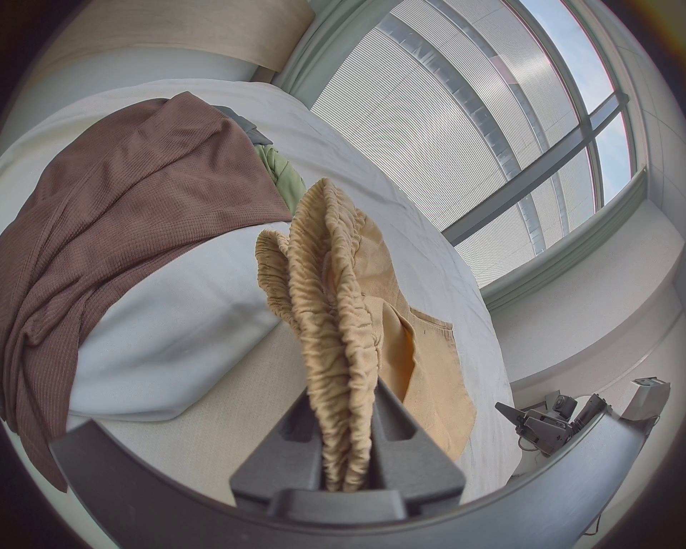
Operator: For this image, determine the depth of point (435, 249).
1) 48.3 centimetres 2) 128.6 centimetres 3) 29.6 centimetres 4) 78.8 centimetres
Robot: 4) 78.8 centimetres
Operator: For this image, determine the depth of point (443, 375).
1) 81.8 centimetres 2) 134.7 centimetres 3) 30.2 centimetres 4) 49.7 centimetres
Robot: 3) 30.2 centimetres
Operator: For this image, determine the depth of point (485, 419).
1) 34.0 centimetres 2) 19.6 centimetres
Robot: 1) 34.0 centimetres
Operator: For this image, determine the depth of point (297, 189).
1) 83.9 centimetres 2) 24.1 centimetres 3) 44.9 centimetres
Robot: 2) 24.1 centimetres
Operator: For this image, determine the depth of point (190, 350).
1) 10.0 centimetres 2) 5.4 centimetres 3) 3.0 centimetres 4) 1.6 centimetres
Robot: 1) 10.0 centimetres
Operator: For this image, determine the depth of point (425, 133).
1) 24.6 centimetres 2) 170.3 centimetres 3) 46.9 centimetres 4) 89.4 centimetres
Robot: 4) 89.4 centimetres
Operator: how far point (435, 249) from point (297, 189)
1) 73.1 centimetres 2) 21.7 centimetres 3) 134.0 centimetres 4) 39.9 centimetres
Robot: 1) 73.1 centimetres
